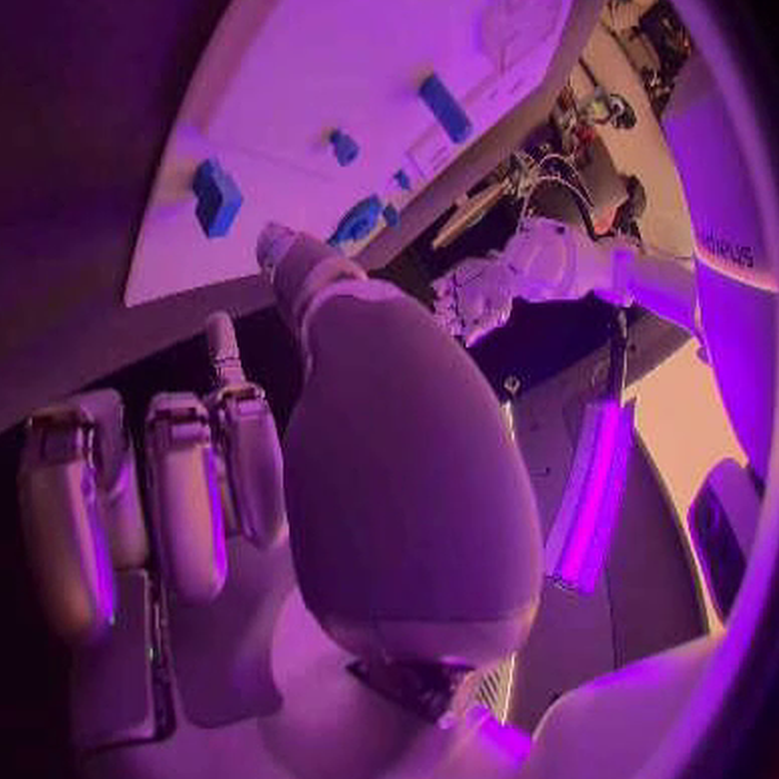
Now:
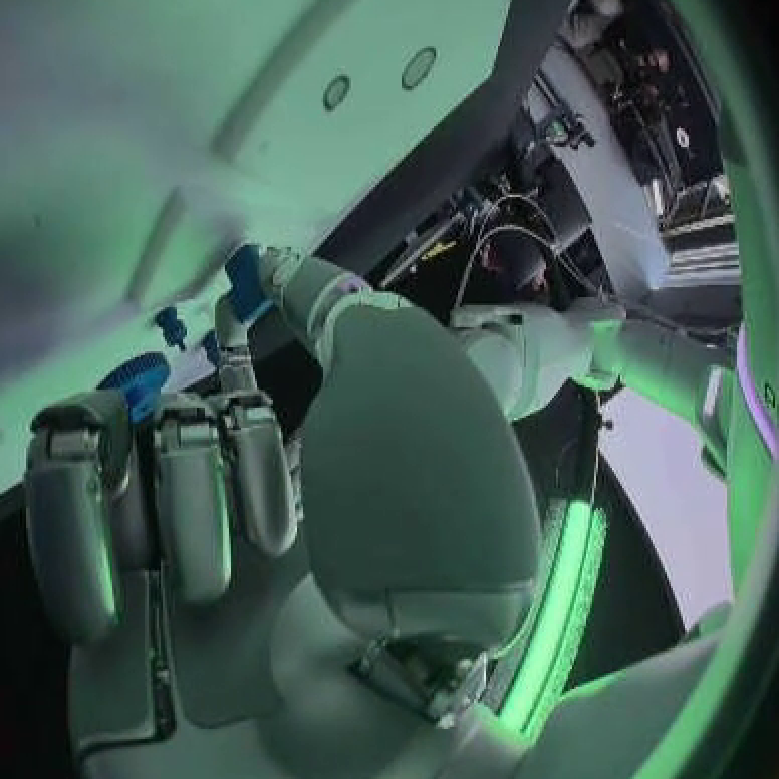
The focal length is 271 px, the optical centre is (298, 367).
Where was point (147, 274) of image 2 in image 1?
[424, 141]
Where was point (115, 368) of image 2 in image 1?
[367, 195]
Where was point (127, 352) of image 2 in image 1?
[377, 187]
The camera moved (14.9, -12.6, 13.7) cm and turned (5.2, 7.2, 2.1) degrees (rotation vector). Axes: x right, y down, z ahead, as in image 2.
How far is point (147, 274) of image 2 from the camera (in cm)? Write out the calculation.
In image 1: (424, 141)
Lens distortion: too large to triangulate
Estimated depth ≈ 9.9 cm
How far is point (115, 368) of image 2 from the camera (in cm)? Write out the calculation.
In image 1: (367, 195)
Lens distortion: too large to triangulate
Estimated depth ≈ 14.6 cm
